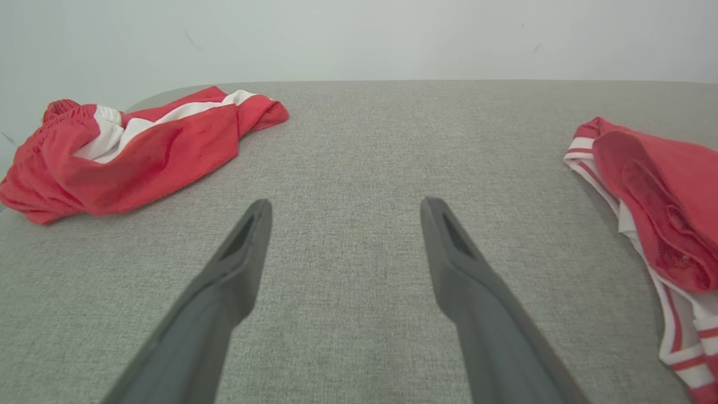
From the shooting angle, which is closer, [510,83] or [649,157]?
[649,157]

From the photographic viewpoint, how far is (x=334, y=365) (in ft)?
0.594

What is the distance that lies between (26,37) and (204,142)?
2.039 ft

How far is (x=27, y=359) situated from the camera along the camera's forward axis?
18.3 centimetres

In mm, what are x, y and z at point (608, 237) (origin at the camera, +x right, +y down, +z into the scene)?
(159, 23, 234)

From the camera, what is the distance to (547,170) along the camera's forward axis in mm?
284

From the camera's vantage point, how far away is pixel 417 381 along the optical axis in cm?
17.6

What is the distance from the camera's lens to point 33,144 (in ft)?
0.825

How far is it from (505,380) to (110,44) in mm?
786

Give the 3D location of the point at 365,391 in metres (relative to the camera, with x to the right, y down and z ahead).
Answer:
(0.003, 0.090, 0.172)

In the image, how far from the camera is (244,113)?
0.343 m

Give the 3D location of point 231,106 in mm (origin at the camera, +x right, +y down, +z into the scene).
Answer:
(-118, -88, 330)

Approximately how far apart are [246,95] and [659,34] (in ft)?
2.200

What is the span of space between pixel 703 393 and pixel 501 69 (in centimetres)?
57.1

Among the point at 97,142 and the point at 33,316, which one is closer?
the point at 33,316

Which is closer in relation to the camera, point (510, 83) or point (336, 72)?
point (510, 83)

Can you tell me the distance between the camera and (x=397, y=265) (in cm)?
22.1

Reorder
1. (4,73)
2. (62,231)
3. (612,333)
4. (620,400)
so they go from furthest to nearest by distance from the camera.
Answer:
1. (4,73)
2. (62,231)
3. (612,333)
4. (620,400)

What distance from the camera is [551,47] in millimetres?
611

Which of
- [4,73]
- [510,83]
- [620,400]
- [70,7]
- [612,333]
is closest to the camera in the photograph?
[620,400]

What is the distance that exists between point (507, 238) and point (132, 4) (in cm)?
68.3

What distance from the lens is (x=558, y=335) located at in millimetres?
190

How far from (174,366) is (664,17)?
804 mm
